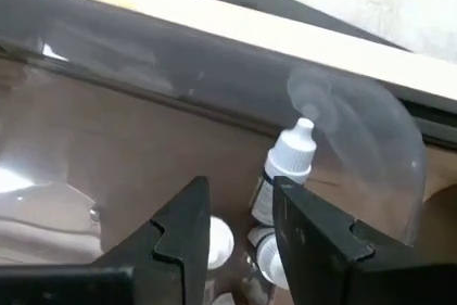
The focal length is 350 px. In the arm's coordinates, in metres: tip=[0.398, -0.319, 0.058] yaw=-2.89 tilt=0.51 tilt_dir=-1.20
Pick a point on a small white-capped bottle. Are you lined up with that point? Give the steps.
Small white-capped bottle: pixel (290, 154)
Where the gripper would land: (241, 187)
Offset right in the picture ≈ 0.018 m
Offset up in the picture ≈ 0.013 m
Picture right, in the arm's axes = (cos(yaw), sin(yaw)) = (cos(-2.89), sin(-2.89)) = (-0.969, -0.249)
Picture up, in the arm's axes = (-sin(yaw), cos(yaw)) = (0.249, -0.969)
Move = offset right × picture right + offset up × picture up = 0.018 × (-0.969, -0.249) + 0.013 × (0.249, -0.969) = (-0.014, -0.017) m
Target = tip + move = (0.398, -0.319) + (-0.014, -0.017) = (0.384, -0.336) m
Distance to move = √((-0.014)² + (-0.017)²) = 0.022 m
Lined up (within 0.02 m)? 0.022 ≥ 0.02, so no
